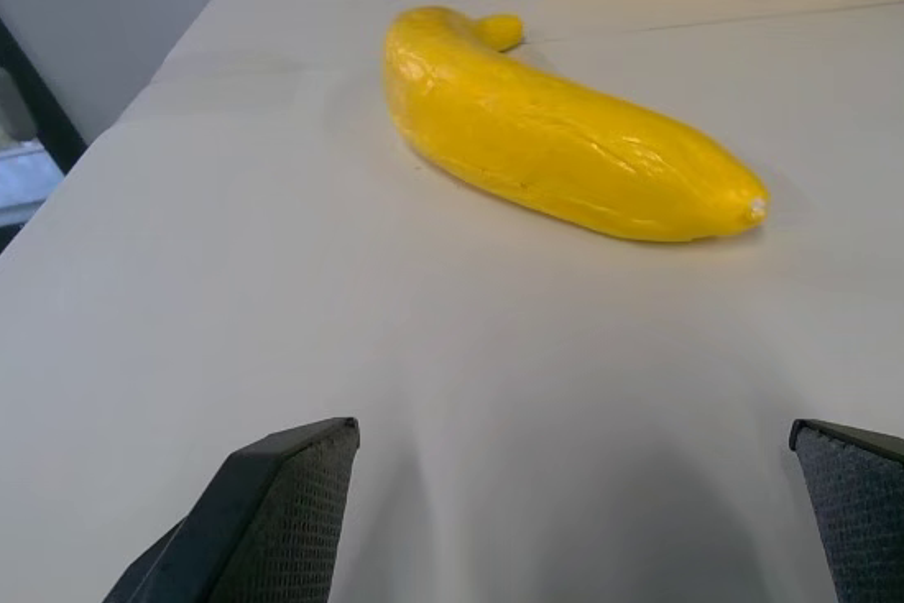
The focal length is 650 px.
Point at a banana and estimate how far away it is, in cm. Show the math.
Location: (530, 137)
Edges: (524, 206), (596, 92)
Apparent span = √((596 − 524)² + (206 − 92)²) = 135 px
True span ≈ 3.3 cm
Depth = focal length × true span / apparent span = 650 × 3.3 / 135 = 15.9 cm
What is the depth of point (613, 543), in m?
0.108
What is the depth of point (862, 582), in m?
0.081
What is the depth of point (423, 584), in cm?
10.7
